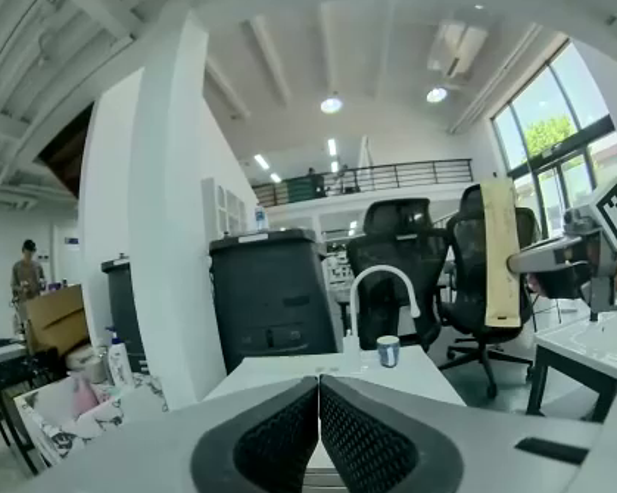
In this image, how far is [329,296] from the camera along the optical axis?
1.090 m

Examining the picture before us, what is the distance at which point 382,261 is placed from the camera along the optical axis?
101.0 cm

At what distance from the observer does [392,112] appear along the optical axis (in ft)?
19.387

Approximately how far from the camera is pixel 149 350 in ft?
2.289

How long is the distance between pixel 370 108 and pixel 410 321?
6.795 m

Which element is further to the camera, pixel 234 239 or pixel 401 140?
pixel 401 140

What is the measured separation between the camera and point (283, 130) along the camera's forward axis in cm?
619.7

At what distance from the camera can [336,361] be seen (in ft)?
2.454

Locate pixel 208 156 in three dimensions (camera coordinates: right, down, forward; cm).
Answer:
(-123.5, -113.2, 256.2)

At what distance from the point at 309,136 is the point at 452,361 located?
636.5cm

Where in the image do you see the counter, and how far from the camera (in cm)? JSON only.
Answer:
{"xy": [326, 365], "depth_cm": 72.7}

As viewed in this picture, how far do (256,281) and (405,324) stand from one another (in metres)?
0.762

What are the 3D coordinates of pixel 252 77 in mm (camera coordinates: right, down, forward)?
(-1512, -4672, 5294)

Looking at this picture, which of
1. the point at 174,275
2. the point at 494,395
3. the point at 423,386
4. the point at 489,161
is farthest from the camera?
the point at 489,161

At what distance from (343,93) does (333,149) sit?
1830mm

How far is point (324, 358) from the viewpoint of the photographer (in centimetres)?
77.9

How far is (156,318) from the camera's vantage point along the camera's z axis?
696mm

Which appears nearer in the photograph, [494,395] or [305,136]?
[494,395]
